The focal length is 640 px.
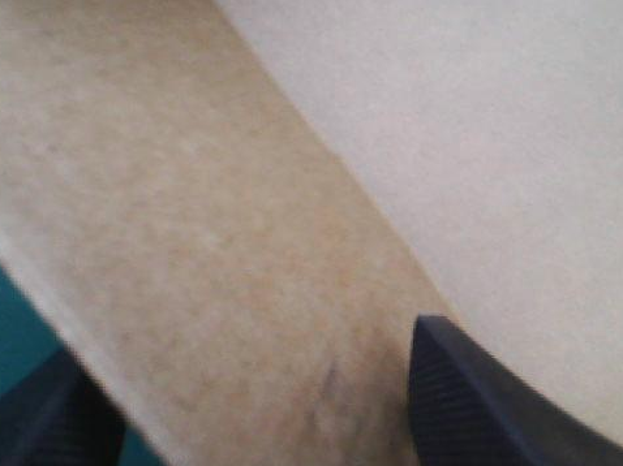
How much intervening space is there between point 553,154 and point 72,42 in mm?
130

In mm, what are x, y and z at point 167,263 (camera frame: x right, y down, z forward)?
(-22, 5, 100)

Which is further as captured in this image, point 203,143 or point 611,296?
point 611,296

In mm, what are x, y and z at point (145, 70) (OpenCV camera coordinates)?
(-32, -32, 123)

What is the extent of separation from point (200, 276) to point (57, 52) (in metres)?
0.044

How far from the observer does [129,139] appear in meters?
0.108

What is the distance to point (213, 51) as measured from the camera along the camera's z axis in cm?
15.3

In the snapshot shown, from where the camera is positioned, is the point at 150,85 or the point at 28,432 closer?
the point at 28,432

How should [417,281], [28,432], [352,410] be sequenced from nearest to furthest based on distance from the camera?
[28,432] < [352,410] < [417,281]

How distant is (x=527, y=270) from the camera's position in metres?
0.188

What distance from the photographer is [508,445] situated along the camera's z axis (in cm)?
8.2

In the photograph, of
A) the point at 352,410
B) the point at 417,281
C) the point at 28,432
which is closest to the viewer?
the point at 28,432

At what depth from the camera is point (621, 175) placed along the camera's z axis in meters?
0.182

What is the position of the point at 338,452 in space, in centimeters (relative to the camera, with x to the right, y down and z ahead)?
(0.4, 3.6, 11.0)

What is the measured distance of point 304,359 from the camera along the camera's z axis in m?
0.116

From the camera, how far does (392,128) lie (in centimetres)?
18.1

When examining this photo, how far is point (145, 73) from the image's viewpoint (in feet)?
0.401

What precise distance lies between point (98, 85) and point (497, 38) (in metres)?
0.114

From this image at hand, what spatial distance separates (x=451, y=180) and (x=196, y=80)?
0.266 feet

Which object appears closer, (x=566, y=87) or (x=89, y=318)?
(x=89, y=318)

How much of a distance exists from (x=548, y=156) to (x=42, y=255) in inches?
5.63

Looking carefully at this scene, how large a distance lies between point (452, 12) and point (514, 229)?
63mm

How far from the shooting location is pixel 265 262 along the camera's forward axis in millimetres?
122
